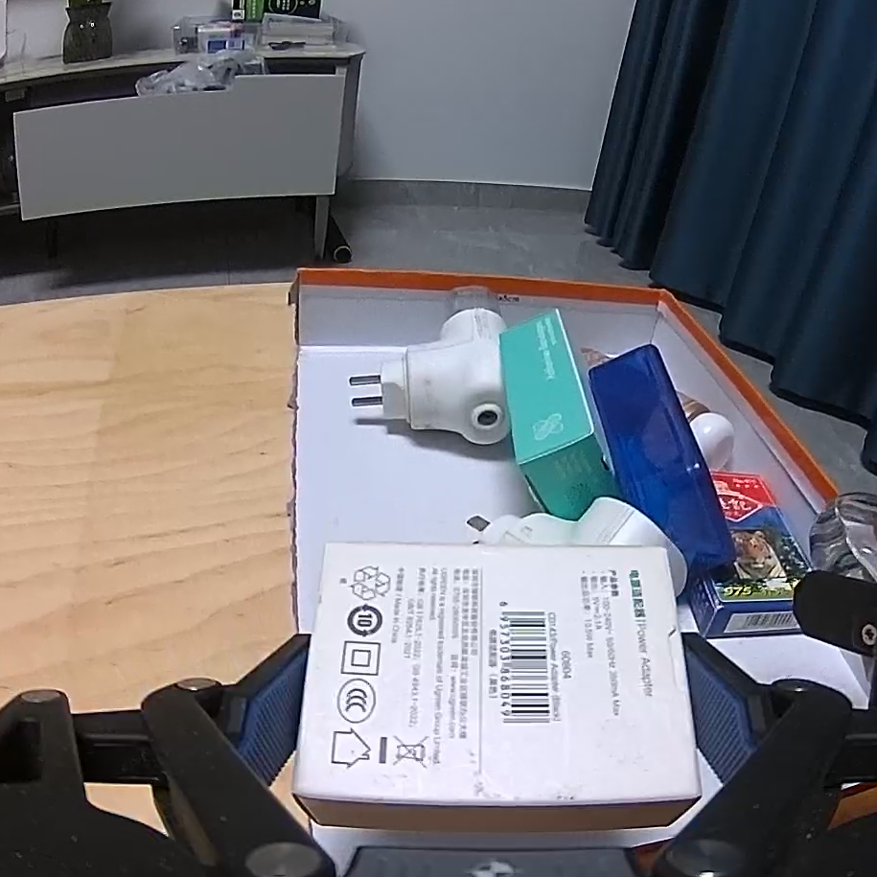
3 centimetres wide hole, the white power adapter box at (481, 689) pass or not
no
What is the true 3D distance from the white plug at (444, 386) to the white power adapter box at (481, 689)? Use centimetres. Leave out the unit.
21.3
